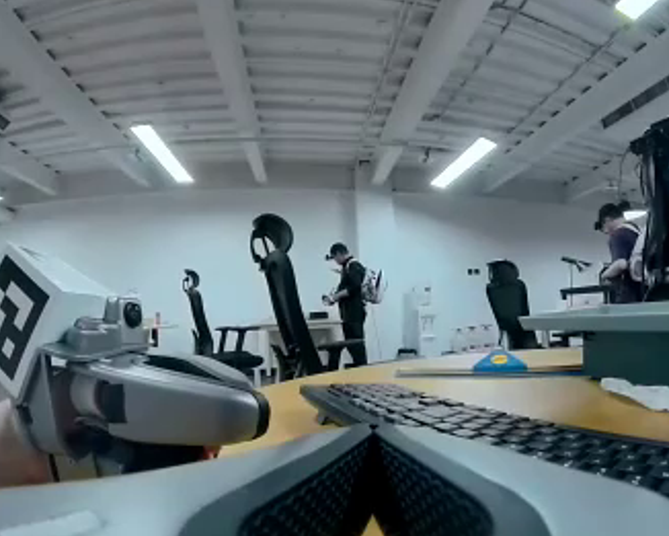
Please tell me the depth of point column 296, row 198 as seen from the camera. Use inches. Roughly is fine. 172 inches.
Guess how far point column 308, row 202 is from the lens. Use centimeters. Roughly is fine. I'd estimate 436 centimeters.
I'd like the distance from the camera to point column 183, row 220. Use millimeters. Roughly 4259 millimeters.
